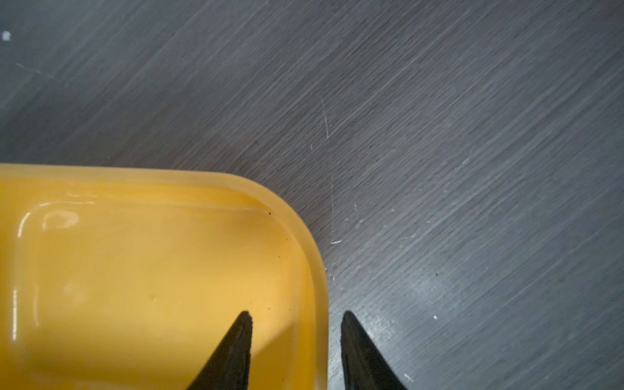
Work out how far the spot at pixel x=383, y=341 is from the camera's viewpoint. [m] 0.149 m
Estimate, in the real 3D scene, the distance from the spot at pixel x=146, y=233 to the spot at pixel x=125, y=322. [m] 0.061 m
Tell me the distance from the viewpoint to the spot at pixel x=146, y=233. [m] 0.149 m
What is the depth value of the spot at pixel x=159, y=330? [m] 0.149 m
